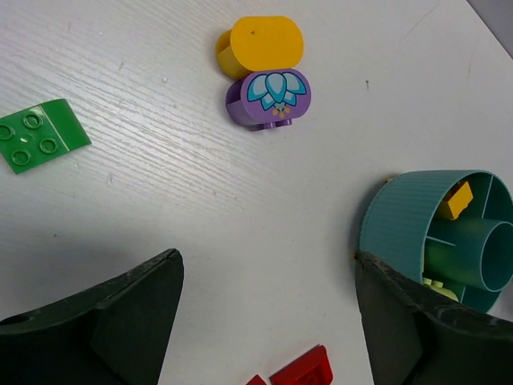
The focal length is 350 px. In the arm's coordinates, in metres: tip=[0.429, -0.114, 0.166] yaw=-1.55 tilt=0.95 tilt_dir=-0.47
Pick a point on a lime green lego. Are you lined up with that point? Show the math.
Lime green lego: at (42, 132)
Spot straight below the gripper: (170, 226)
Error right in the picture: about -0.081 m
Error up in the picture: about 0.064 m
Picture right, in the arm's axes = (cos(yaw), sin(yaw)) = (cos(-1.55), sin(-1.55)) = (0.021, -1.000)
Picture up, in the arm's axes = (-sin(yaw), cos(yaw)) = (1.000, 0.021)
Move = error right * picture right + error up * picture up = -0.081 * (0.021, -1.000) + 0.064 * (1.000, 0.021) = (0.062, 0.082) m
Goal = tip + move = (0.429, -0.114) + (0.062, 0.082) = (0.491, -0.032) m
Length of the move = sqrt(0.062^2 + 0.082^2) = 0.103 m
Lined up (within 0.02 m)? 0.103 >= 0.02, so no
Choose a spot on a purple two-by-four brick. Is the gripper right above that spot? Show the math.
Purple two-by-four brick: at (272, 98)
Spot straight below the gripper: (170, 226)
Error right in the picture: about 0.070 m
Error up in the picture: about 0.099 m
Picture right, in the arm's axes = (cos(yaw), sin(yaw)) = (cos(-1.55), sin(-1.55)) = (0.021, -1.000)
Picture up, in the arm's axes = (-sin(yaw), cos(yaw)) = (1.000, 0.021)
Move = error right * picture right + error up * picture up = 0.070 * (0.021, -1.000) + 0.099 * (1.000, 0.021) = (0.100, -0.068) m
Goal = tip + move = (0.429, -0.114) + (0.100, -0.068) = (0.529, -0.182) m
Length of the move = sqrt(0.100^2 + (-0.068)^2) = 0.121 m
Lined up (within 0.02 m)? 0.121 >= 0.02, so no
